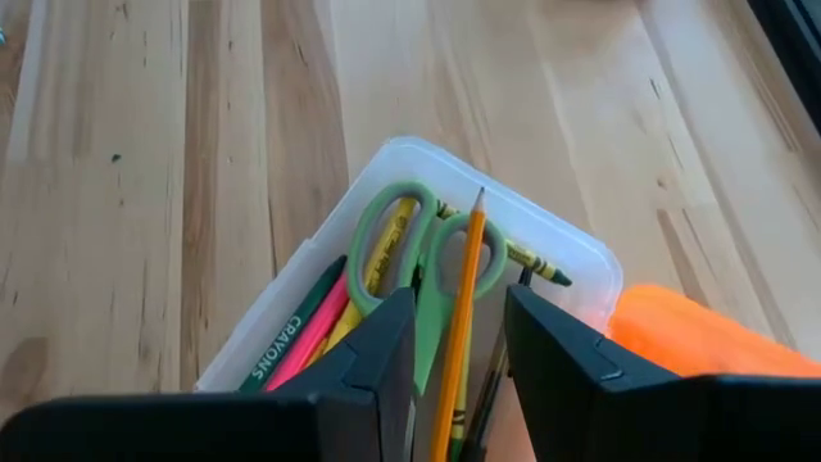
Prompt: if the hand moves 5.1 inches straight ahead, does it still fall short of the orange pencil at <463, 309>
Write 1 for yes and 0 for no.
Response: 0

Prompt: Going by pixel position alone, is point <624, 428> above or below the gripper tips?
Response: below

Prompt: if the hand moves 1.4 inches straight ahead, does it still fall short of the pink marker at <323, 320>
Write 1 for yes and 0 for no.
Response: 1

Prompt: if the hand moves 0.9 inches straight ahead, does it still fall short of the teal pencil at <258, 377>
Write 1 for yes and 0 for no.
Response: 1

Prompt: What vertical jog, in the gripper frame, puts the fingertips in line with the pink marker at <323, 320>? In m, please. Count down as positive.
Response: 0.050

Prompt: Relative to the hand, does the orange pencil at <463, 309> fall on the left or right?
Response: right

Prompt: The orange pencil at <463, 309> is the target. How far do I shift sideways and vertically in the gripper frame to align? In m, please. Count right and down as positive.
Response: 0.010, 0.044

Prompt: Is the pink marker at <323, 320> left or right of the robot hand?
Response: left

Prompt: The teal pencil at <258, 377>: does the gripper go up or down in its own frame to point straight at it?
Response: down

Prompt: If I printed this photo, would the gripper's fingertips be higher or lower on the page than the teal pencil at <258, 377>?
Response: higher

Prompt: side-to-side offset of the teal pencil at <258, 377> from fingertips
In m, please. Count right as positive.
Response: -0.081

